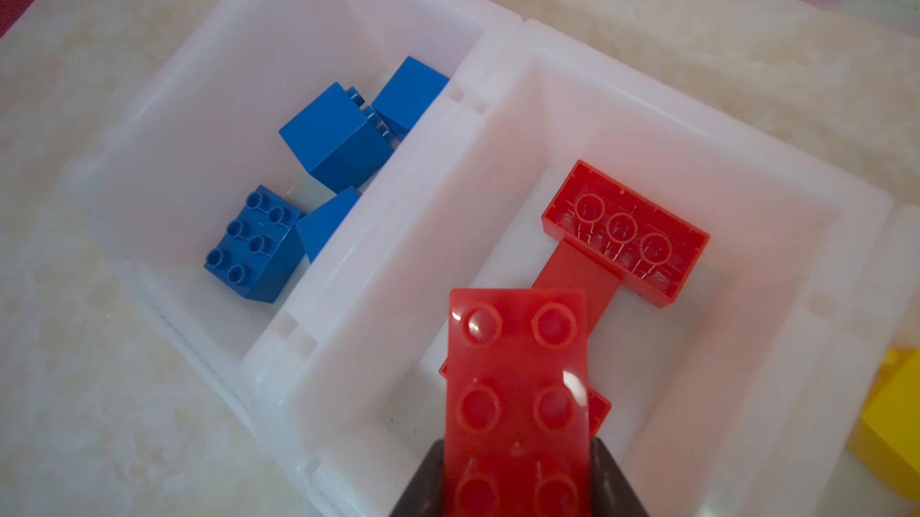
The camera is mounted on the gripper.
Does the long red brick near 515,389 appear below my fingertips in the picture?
No.
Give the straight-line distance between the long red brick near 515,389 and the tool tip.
The long red brick near 515,389 is 29 millimetres away.
